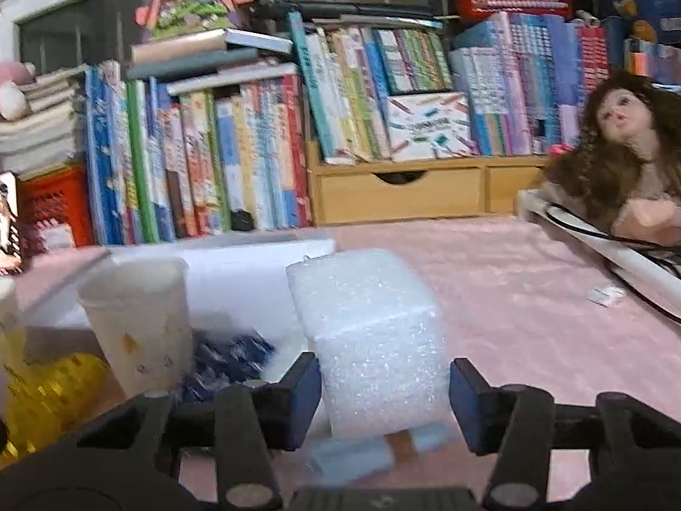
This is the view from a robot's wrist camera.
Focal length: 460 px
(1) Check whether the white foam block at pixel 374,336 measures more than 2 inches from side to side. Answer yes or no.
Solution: No
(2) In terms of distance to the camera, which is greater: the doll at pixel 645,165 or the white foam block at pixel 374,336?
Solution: The doll
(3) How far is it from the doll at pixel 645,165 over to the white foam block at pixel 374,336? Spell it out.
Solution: Sixteen inches
